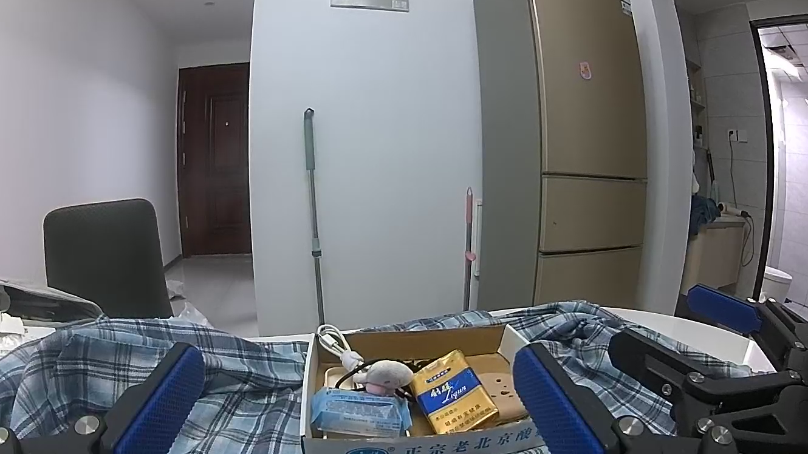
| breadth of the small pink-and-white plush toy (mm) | 41 |
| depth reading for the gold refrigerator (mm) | 1005 |
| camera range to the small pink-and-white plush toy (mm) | 302 |
